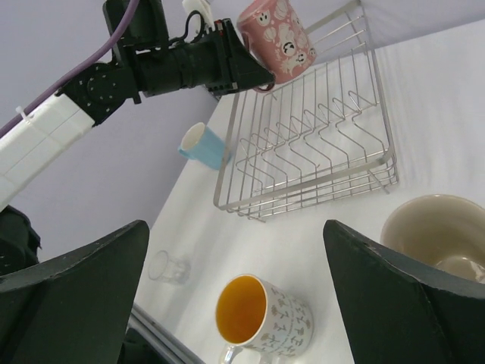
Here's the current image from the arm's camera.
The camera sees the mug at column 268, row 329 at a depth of thirty-five centimetres.
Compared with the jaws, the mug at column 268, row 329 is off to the right.
